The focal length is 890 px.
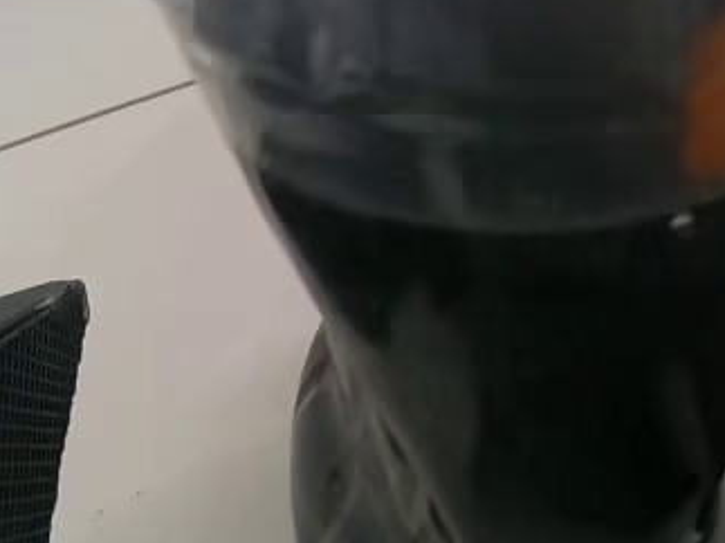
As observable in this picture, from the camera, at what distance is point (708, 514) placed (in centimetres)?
8.5

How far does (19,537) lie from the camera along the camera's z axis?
0.08m

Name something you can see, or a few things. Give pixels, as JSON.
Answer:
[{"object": "drink", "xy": [544, 268]}]

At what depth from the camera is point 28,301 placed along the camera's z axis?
9.0 centimetres

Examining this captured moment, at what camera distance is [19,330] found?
0.269 ft

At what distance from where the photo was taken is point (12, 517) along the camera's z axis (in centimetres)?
7.8

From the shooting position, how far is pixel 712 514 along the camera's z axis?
0.285 feet
